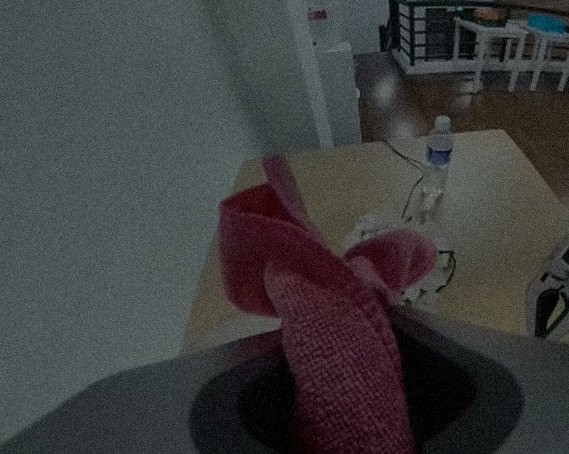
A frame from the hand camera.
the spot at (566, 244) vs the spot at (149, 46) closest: The spot at (566, 244)
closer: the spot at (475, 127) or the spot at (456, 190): The spot at (456, 190)
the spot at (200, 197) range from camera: 0.706 m
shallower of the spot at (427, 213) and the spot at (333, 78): The spot at (427, 213)
